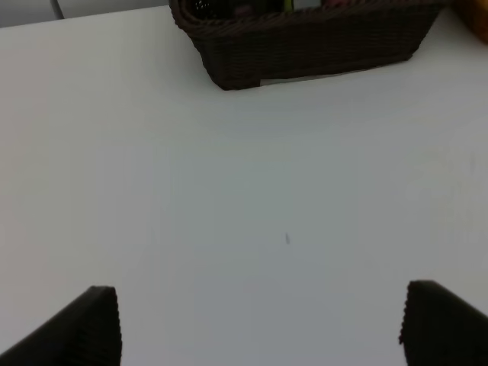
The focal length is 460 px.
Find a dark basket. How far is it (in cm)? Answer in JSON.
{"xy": [360, 34], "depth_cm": 47.3}
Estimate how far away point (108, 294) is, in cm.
11.6
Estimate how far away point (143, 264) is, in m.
0.39
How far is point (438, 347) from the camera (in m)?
0.10
